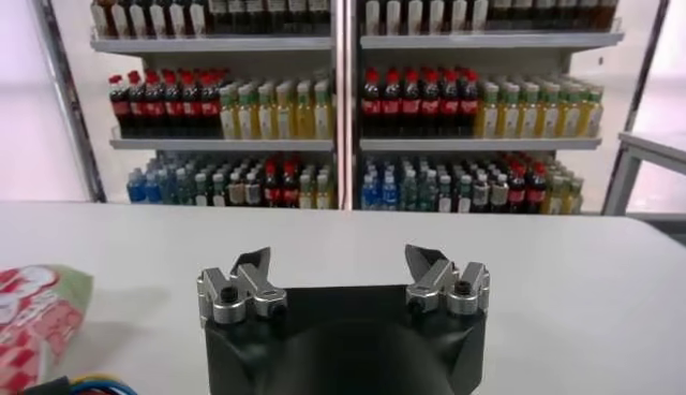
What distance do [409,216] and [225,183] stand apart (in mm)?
1105

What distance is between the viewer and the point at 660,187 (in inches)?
78.63

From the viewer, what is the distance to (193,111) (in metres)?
1.366

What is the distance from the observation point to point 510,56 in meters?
1.521

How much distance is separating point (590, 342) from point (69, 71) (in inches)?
63.65

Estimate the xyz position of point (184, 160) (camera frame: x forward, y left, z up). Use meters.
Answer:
(1.627, 0.744, 0.189)

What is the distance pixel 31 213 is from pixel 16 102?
1.994 m

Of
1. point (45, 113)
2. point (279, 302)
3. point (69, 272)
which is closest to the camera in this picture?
point (279, 302)

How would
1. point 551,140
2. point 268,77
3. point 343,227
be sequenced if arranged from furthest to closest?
point 268,77 → point 551,140 → point 343,227

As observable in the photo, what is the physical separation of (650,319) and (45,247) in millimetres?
705

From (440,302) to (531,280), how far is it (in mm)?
266

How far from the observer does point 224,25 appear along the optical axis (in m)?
1.287

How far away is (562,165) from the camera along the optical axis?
4.744ft

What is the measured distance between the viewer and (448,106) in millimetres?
1299

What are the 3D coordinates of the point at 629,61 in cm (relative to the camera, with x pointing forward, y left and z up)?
(122.6, -98.4, 48.6)

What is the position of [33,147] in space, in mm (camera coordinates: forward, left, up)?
(2036, 1808, 312)

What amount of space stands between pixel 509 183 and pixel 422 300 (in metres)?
1.337

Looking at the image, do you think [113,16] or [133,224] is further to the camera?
[113,16]

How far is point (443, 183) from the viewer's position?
137.6cm

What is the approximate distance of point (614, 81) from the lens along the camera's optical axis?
4.282 ft

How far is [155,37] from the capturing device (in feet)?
4.304

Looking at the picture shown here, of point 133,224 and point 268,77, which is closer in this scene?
point 133,224

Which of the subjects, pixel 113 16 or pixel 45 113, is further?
pixel 45 113
